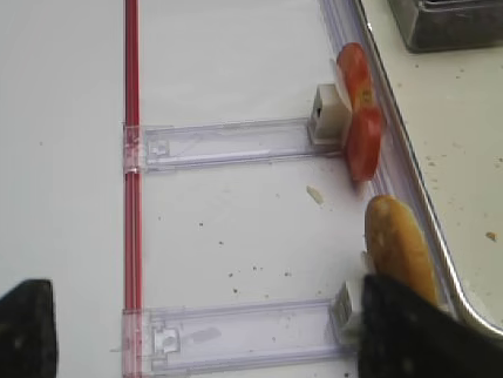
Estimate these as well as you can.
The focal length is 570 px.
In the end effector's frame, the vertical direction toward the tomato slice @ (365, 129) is down.
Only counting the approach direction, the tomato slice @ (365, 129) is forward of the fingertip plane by 9.1 inches.
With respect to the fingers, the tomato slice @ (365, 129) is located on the right.
